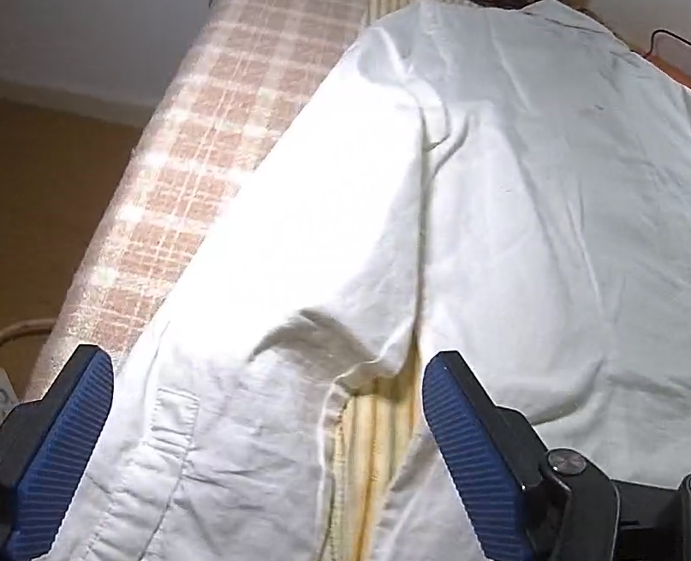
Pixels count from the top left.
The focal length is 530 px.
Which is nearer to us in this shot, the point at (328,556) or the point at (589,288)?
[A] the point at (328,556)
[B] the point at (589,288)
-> A
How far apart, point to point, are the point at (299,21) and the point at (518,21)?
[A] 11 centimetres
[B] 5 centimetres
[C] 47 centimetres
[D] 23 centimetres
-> D
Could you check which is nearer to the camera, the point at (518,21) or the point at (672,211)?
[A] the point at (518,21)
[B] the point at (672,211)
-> B
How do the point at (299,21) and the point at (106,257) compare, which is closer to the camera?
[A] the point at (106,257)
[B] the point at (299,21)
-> A
